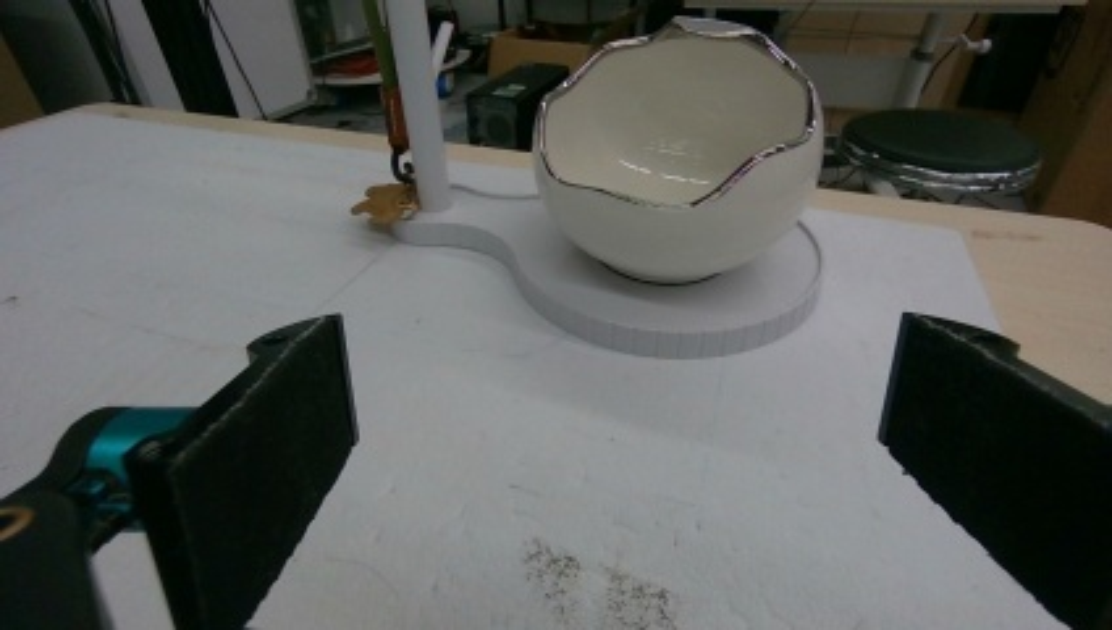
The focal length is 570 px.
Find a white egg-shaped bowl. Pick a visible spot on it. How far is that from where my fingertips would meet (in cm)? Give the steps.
Where the fingertips would meet: pixel (600, 347), depth ≈ 11.2 cm
White egg-shaped bowl: pixel (683, 145), depth ≈ 31.1 cm
Ahead = object depth - fingertip depth = 31.1 - 11.2 = 19.9 cm
Right of the fingertips ≈ 6.1 cm
Down from the fingertips ≈ -9.8 cm
Distance = √(ahead² + right² + down²) = √(19.9² + 6.1² + (-9.8)²) = 23.0 cm
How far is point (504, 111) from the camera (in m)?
1.594
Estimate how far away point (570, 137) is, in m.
0.294
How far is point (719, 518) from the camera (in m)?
0.193
